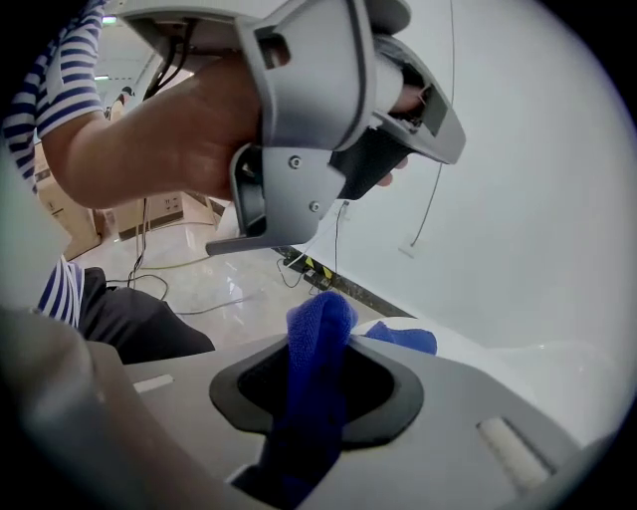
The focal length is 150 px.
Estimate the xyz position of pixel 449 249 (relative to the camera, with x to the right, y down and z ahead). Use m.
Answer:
(0.566, -0.024, 0.534)

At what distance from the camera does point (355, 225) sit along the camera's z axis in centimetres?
69.7

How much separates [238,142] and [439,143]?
12.9 cm

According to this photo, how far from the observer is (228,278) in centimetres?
65.8

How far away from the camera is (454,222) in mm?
488

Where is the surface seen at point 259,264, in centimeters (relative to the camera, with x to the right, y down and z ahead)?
(-33.1, 5.2, 79.9)

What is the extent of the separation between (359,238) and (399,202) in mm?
244

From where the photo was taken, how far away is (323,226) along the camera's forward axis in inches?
30.27

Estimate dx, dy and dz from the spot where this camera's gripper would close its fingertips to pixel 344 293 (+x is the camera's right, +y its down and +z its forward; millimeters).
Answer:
(152, 163, 719)

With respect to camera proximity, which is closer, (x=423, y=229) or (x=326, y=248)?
(x=423, y=229)

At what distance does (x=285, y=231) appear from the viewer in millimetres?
91

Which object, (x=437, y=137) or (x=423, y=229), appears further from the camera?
(x=423, y=229)

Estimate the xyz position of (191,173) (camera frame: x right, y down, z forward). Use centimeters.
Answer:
(-7.7, -4.9, 6.8)

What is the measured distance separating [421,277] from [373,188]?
0.47 metres

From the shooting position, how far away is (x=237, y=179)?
7.5cm

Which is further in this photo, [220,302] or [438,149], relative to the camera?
[220,302]

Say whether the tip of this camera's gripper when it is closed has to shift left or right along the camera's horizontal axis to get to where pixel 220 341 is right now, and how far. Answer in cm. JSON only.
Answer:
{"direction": "left", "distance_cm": 34.2}

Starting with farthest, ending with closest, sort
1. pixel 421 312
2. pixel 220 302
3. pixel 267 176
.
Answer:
pixel 421 312 → pixel 220 302 → pixel 267 176

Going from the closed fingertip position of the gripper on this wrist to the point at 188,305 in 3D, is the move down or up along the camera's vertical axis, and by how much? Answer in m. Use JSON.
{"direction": "down", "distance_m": 0.150}

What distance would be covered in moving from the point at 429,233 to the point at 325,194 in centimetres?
66.5

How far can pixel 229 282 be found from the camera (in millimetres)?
642

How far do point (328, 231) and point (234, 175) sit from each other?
707 millimetres

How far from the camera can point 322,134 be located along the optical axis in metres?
0.06

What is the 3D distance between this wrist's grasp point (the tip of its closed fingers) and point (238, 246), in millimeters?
76

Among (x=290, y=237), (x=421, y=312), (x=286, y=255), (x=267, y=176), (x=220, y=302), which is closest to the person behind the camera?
(x=267, y=176)

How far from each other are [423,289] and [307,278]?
1.985ft

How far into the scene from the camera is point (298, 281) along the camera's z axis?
2.602 feet
